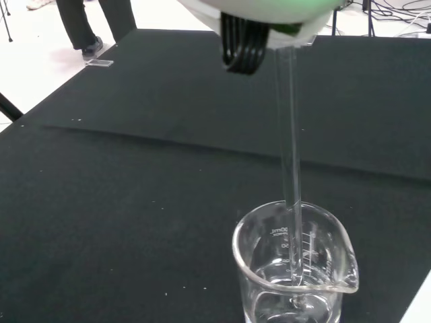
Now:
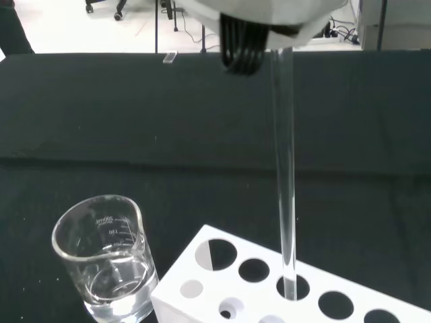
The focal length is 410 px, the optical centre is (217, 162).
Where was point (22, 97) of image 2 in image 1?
[150, 74]
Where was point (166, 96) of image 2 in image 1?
[307, 83]
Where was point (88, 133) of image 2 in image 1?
[223, 118]
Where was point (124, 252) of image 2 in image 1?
[330, 284]
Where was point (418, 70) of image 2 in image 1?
out of view
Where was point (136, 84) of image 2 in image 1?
[270, 67]
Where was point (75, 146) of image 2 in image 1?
[210, 131]
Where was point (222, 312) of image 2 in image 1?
out of view
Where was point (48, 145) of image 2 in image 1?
[180, 127]
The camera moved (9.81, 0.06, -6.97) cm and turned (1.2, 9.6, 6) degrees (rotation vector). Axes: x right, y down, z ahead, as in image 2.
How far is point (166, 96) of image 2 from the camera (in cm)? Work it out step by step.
Match in image 1: (307, 83)
Lens distortion: small
With the camera's turn undone = (307, 83) rotated by (-1.2, -9.6, -6) degrees = (229, 88)
Parallax in x = 229 - 166 = 63 px
Pixels from centre = 229 - 217 = 12 px
Depth = (focal length · move right - pixels from centre · move ahead) / parallax = (410 · 9.81 - 12 · (-6.97)) / 63 = (4022.1 - (-83.64)) / 63 = 4105.74 / 63 = 65.2 cm
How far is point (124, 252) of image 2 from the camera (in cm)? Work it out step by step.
Match in image 1: (330, 284)
Lens distortion: small
With the camera's turn undone = (330, 284) rotated by (-1.2, -9.6, -6) degrees = (271, 281)
Parallax in x = 271 - 124 = 147 px
Pixels from centre = 271 - 217 = 54 px
Depth = (focal length · move right - pixels from centre · move ahead) / parallax = (410 · 9.81 - 54 · (-6.97)) / 147 = (4022.1 - (-376.38)) / 147 = 4398.48 / 147 = 29.9 cm
